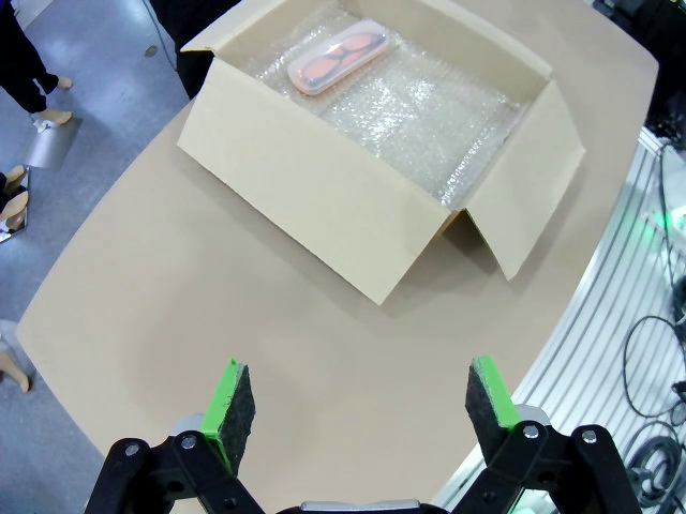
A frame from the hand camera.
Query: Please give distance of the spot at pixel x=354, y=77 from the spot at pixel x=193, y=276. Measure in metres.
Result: 0.347 metres
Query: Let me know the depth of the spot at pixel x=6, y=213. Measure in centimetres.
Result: 131.8 centimetres
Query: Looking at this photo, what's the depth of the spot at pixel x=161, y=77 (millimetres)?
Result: 1509 millimetres
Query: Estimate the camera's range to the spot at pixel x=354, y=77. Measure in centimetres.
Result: 50.7 centimetres
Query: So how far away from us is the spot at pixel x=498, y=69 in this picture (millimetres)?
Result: 468 millimetres
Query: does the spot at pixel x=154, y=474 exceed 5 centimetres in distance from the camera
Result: Yes
